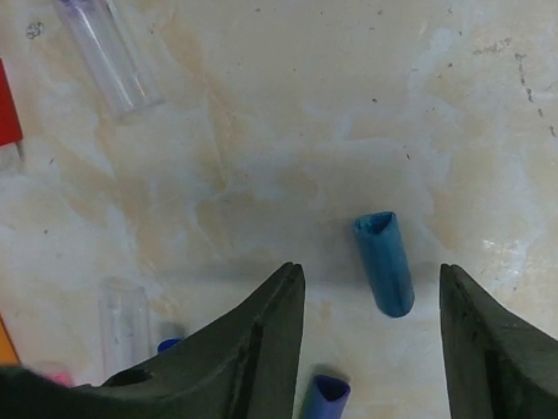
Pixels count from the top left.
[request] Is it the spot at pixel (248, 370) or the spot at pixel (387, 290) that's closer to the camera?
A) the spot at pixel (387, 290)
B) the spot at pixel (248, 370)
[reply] B)
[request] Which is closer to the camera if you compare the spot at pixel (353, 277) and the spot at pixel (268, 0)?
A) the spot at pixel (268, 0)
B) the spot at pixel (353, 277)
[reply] A)
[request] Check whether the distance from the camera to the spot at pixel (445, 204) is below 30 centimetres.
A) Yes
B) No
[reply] A)
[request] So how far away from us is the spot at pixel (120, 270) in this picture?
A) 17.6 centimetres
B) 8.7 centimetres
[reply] A)
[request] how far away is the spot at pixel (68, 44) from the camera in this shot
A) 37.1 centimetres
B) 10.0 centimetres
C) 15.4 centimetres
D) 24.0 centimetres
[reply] C)
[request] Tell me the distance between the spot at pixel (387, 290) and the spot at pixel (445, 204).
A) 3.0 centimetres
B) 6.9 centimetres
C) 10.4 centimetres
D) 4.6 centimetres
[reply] A)
